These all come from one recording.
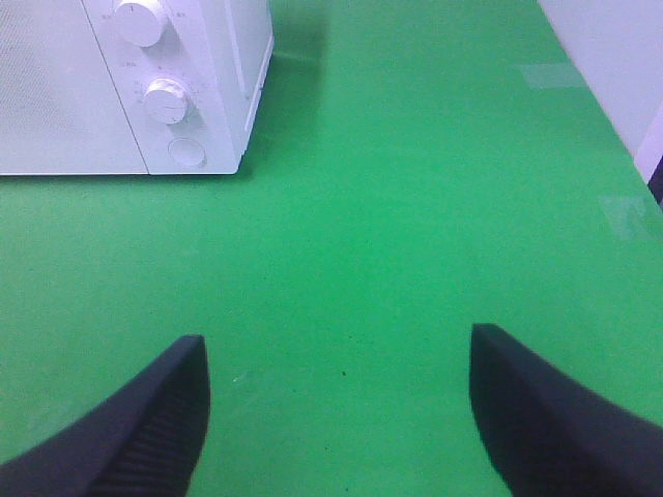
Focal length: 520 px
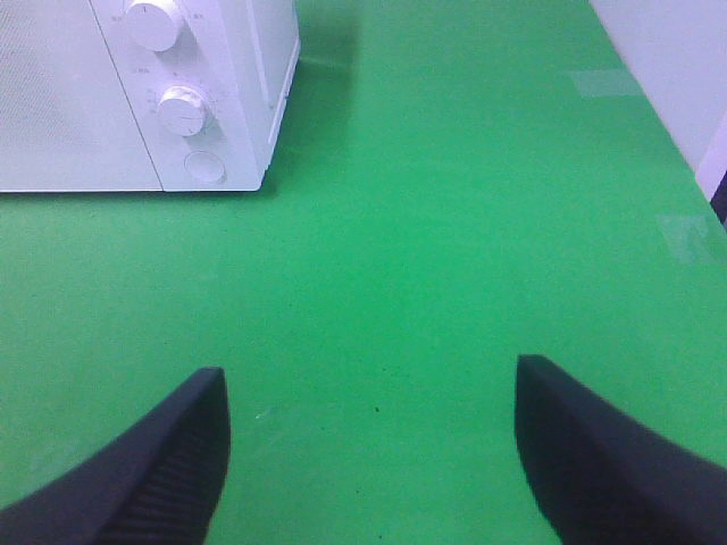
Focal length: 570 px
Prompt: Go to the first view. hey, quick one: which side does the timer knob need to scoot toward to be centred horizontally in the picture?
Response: right

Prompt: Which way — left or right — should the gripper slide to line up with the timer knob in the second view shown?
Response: left

